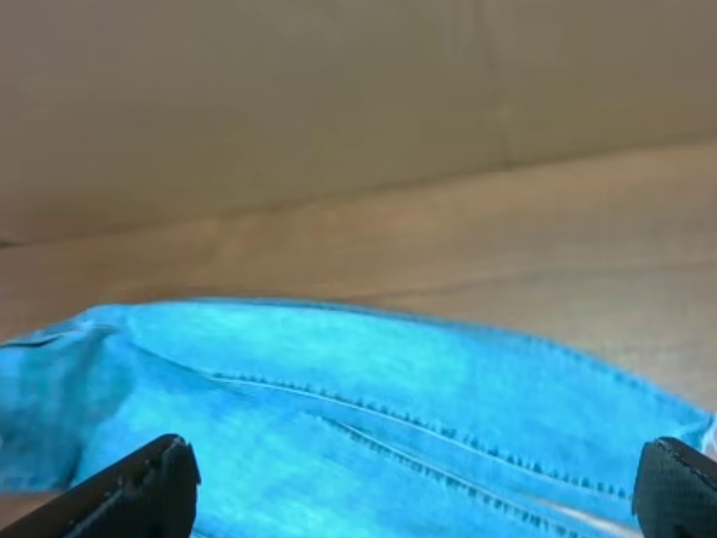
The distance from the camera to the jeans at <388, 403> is 62.4cm.
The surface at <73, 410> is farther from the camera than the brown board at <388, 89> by 12.3cm.
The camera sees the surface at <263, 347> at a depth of 70.1cm.
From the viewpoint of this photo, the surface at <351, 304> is 70.4cm away.
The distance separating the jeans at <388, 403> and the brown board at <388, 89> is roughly 34.5cm.
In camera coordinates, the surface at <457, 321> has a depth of 64.1cm.
